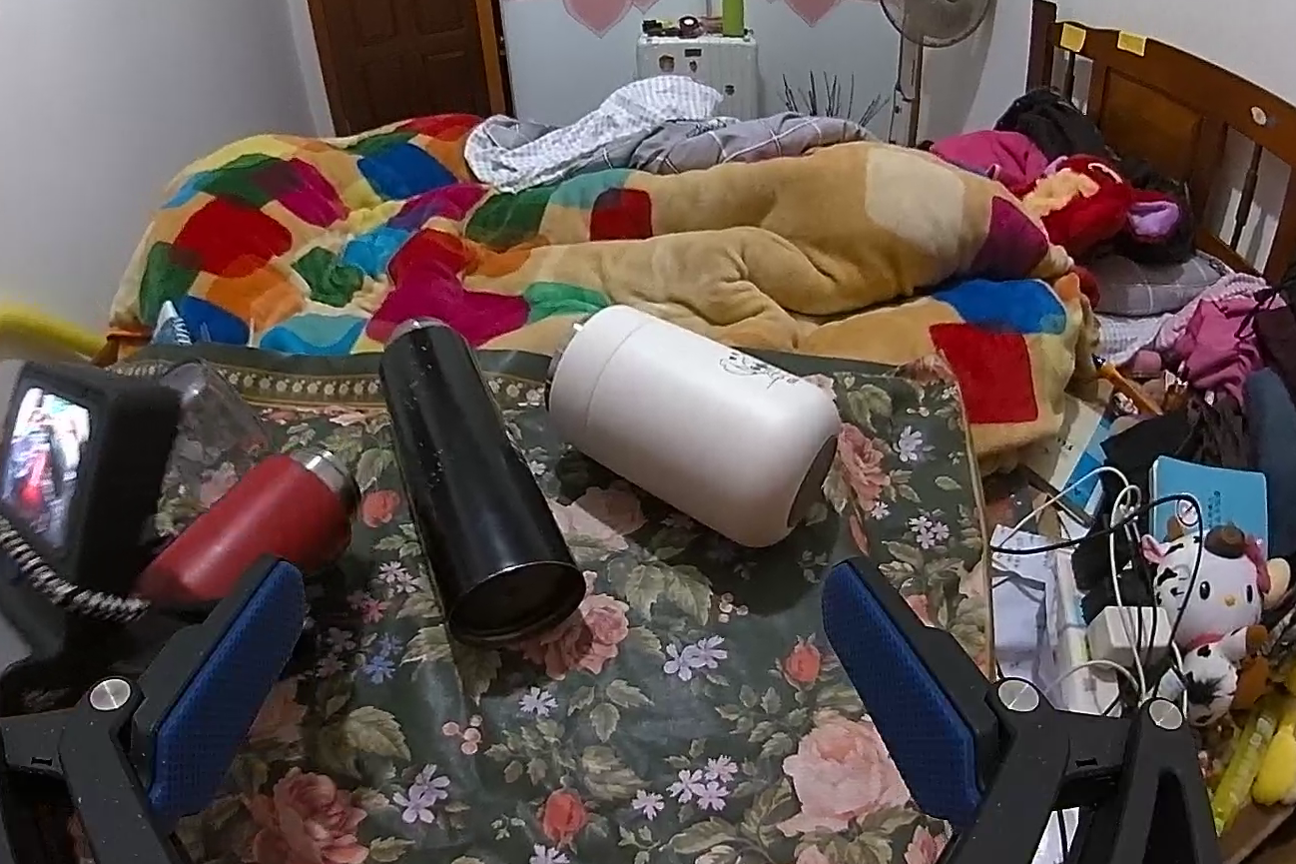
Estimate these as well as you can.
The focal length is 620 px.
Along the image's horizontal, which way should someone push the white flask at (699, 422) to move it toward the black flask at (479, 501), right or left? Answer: left
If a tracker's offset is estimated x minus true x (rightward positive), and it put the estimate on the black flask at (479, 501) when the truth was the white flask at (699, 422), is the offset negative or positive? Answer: negative
